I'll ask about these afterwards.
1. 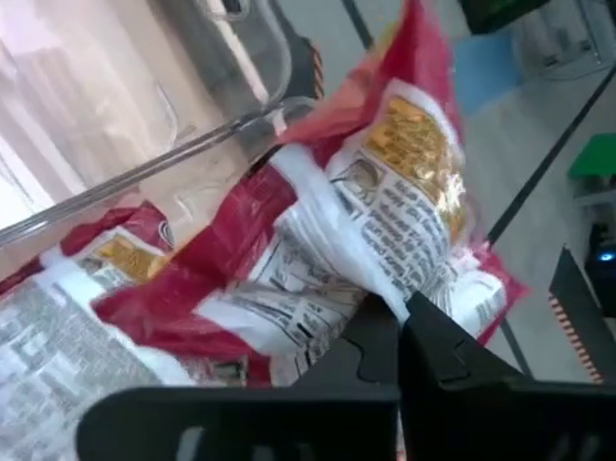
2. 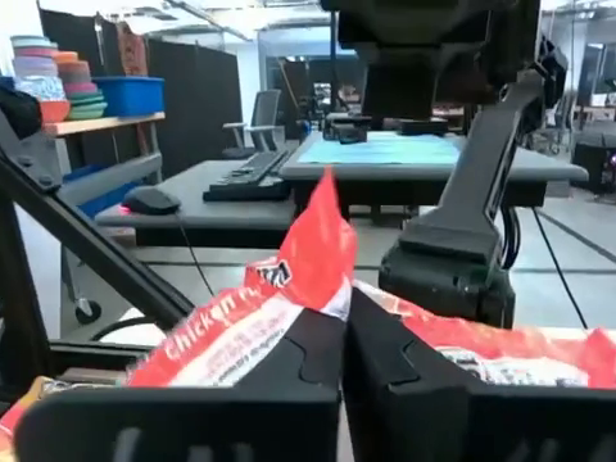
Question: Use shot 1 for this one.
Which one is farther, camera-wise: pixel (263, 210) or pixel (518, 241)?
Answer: From the camera's viewpoint, the farther of pixel (263, 210) and pixel (518, 241) is pixel (518, 241).

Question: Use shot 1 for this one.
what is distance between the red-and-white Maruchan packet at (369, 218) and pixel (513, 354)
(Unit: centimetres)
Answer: The straight-line distance between the red-and-white Maruchan packet at (369, 218) and pixel (513, 354) is 225.9 cm.

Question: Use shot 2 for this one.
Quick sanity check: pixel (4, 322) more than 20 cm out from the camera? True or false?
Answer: true

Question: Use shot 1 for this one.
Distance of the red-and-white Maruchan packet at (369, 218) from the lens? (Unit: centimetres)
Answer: The z-distance from the camera to the red-and-white Maruchan packet at (369, 218) is 9.9 cm.

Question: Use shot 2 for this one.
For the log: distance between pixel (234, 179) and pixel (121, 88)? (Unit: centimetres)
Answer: The distance of pixel (234, 179) from pixel (121, 88) is about 137.8 cm.

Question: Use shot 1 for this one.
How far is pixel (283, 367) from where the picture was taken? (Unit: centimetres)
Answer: The depth at pixel (283, 367) is 10.8 cm.

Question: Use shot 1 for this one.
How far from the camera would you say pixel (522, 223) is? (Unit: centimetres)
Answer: Relative to the camera, pixel (522, 223) sits at a depth of 232.1 cm.

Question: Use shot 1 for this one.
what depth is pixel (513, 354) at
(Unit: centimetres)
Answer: The distance from the camera to pixel (513, 354) comes out to 201.1 cm.

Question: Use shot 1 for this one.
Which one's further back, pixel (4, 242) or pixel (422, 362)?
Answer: Seen from the camera, of pixel (4, 242) and pixel (422, 362) the further one is pixel (4, 242).

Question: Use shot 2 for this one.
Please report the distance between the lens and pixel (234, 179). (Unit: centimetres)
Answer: From the lens, pixel (234, 179) is about 83.8 cm away.

